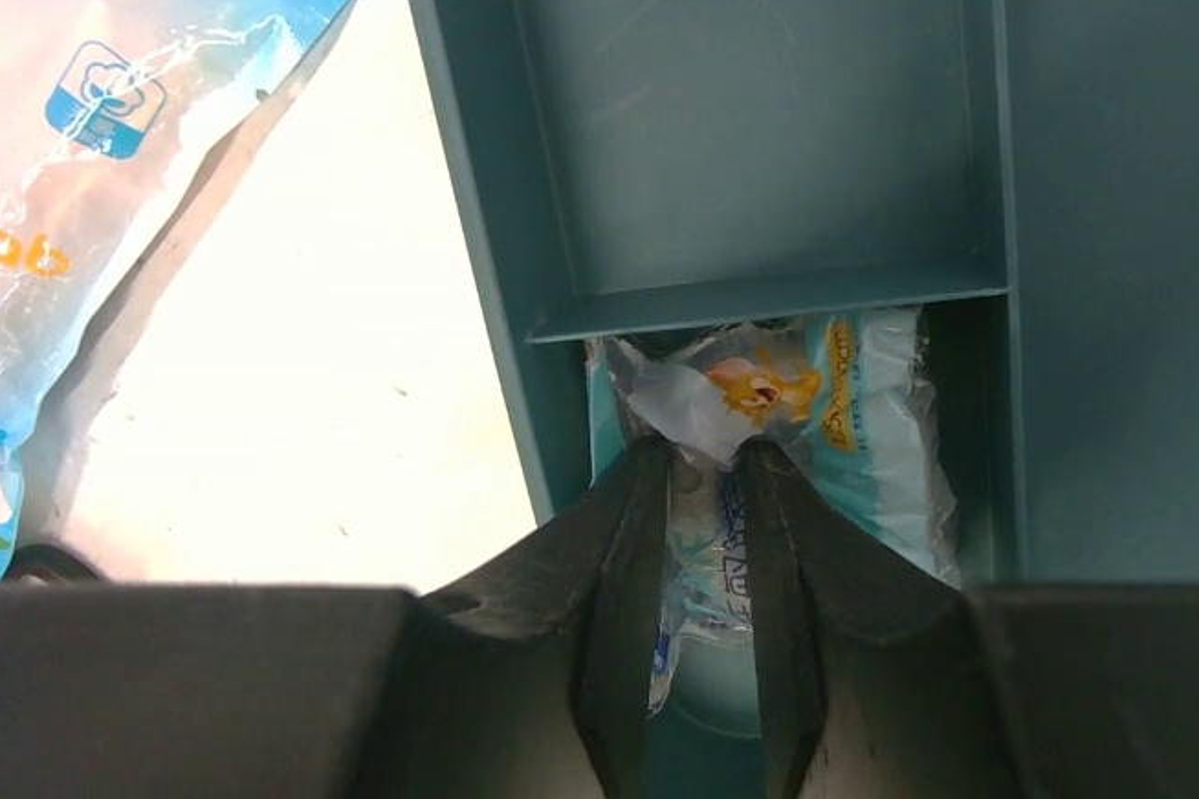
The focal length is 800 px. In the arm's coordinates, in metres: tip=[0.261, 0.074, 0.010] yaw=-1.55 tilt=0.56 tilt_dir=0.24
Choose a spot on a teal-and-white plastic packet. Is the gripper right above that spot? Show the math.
Teal-and-white plastic packet: at (129, 21)
Where the gripper would land: (704, 455)
Error right in the picture ≈ -0.096 m
Error up in the picture ≈ 0.077 m
Picture right, in the arm's axes = (cos(yaw), sin(yaw)) = (cos(-1.55), sin(-1.55)) = (0.021, -1.000)
Picture up, in the arm's axes = (-sin(yaw), cos(yaw)) = (1.000, 0.021)
Move = error right × picture right + error up × picture up = -0.096 × (0.021, -1.000) + 0.077 × (1.000, 0.021) = (0.075, 0.098) m
New position = tip + move = (0.261, 0.074) + (0.075, 0.098) = (0.336, 0.172) m
Length of the move = √(0.075² + 0.098²) = 0.123 m
Lined up (within 0.02 m)? 0.123 ≥ 0.02, so no
